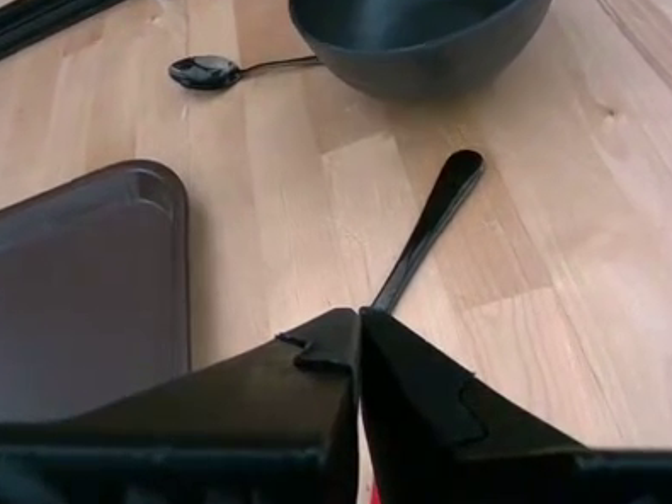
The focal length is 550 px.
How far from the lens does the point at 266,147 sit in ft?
1.24

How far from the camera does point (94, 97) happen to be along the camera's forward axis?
480mm

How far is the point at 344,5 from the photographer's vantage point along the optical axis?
35.0 centimetres

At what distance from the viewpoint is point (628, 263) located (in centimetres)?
26.4

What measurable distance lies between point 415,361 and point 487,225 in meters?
0.23

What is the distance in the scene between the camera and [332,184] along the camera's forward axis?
34.2 cm

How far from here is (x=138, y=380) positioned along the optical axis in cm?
30.6

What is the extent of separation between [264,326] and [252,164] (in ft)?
0.41

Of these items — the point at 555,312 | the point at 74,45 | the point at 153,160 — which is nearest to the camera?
the point at 555,312

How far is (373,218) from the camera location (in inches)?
12.59

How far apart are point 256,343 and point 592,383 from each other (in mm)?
164

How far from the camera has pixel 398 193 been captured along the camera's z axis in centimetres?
32.4

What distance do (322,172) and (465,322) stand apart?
0.442 ft

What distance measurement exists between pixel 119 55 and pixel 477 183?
37.1 cm

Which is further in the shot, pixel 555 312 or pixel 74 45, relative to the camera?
pixel 74 45

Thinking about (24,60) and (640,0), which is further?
(24,60)

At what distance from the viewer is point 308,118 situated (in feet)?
1.24

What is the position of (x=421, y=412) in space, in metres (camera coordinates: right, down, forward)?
(0.010, 0.019, 0.067)

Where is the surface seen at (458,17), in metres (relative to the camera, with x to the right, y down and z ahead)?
(0.076, -0.147, 0.350)

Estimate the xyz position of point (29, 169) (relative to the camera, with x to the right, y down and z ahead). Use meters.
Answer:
(-0.265, -0.071, 0.454)

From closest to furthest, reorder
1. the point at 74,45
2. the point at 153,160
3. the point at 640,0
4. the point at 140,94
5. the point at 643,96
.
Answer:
the point at 643,96 < the point at 640,0 < the point at 153,160 < the point at 140,94 < the point at 74,45

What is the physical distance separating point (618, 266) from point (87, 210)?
13.35 inches
